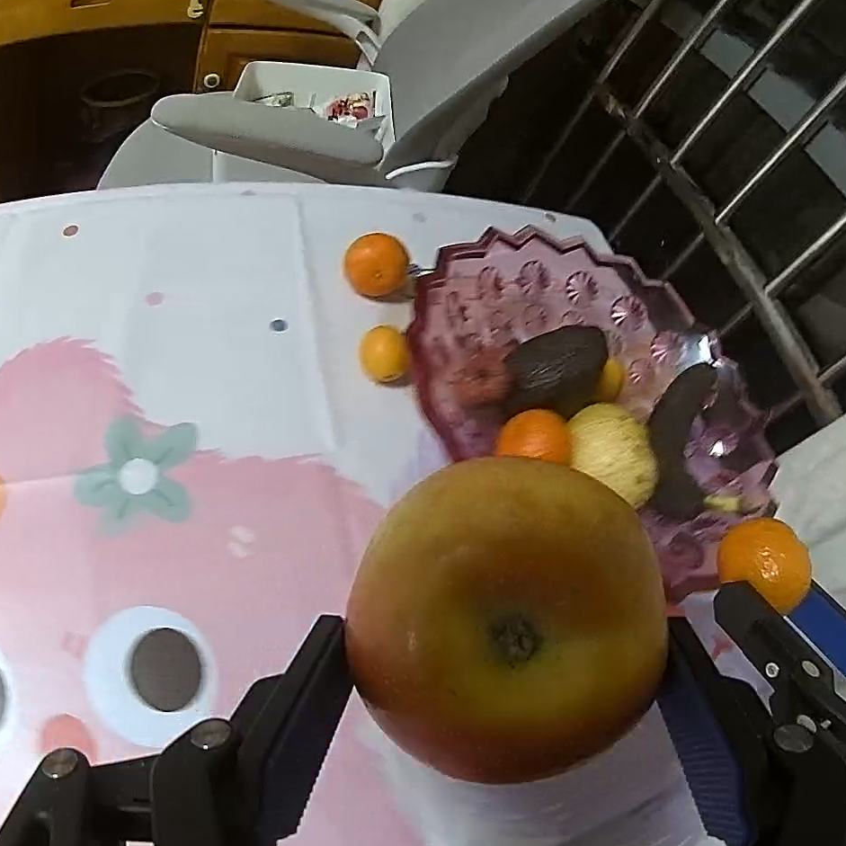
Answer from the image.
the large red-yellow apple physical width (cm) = 6.2
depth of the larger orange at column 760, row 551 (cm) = 18.5
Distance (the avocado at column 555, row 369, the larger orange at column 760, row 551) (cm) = 18.0
